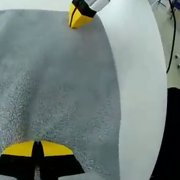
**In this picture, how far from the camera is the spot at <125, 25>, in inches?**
Around 12.8 in.

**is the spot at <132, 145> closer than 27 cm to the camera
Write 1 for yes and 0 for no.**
1

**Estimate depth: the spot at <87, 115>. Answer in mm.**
Around 148 mm.

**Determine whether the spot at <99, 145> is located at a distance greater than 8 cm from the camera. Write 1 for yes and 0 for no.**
1

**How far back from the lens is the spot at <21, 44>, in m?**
Around 0.169 m.

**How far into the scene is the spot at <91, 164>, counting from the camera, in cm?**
Around 12.0 cm.

